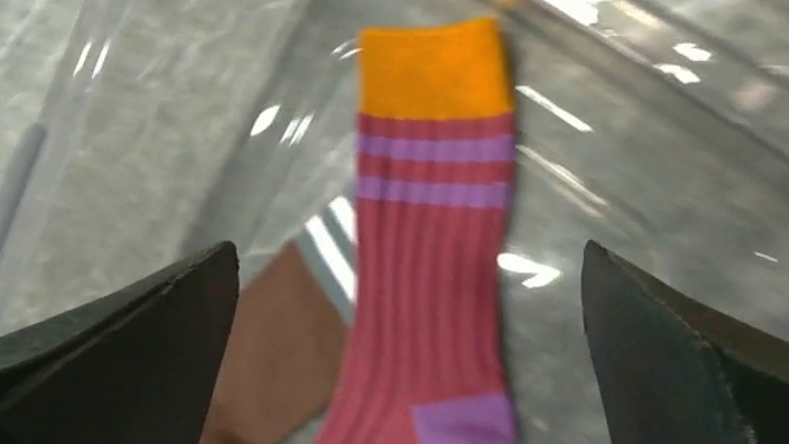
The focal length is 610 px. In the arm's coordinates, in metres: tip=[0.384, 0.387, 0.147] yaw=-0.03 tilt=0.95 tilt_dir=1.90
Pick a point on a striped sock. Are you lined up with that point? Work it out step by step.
Striped sock: pixel (417, 435)
Spot straight below the gripper: (549, 223)
Error right in the picture ~ -0.057 m
Error up in the picture ~ -0.098 m
Picture right, in the arm's axes = (cos(yaw), sin(yaw)) = (cos(-0.03), sin(-0.03)) = (1.000, -0.030)
Picture up, in the arm's axes = (-sin(yaw), cos(yaw)) = (0.030, 1.000)
Move = error right * picture right + error up * picture up = -0.057 * (1.000, -0.030) + (-0.098) * (0.030, 1.000) = (-0.060, -0.096) m
Goal = tip + move = (0.384, 0.387) + (-0.060, -0.096) = (0.324, 0.291) m
Length of the move = sqrt((-0.060)**2 + (-0.096)**2) = 0.113 m
Lined up (within 0.02 m)? 0.113 >= 0.02, so no
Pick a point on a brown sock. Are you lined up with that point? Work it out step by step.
Brown sock: pixel (279, 371)
Spot straight below the gripper: (549, 223)
Error right in the picture ~ -0.142 m
Error up in the picture ~ -0.082 m
Picture right, in the arm's axes = (cos(yaw), sin(yaw)) = (cos(-0.03), sin(-0.03)) = (1.000, -0.030)
Picture up, in the arm's axes = (-sin(yaw), cos(yaw)) = (0.030, 1.000)
Move = error right * picture right + error up * picture up = -0.142 * (1.000, -0.030) + (-0.082) * (0.030, 1.000) = (-0.144, -0.078) m
Goal = tip + move = (0.384, 0.387) + (-0.144, -0.078) = (0.240, 0.309) m
Length of the move = sqrt((-0.144)**2 + (-0.078)**2) = 0.164 m
Lined up (within 0.02 m)? 0.164 >= 0.02, so no
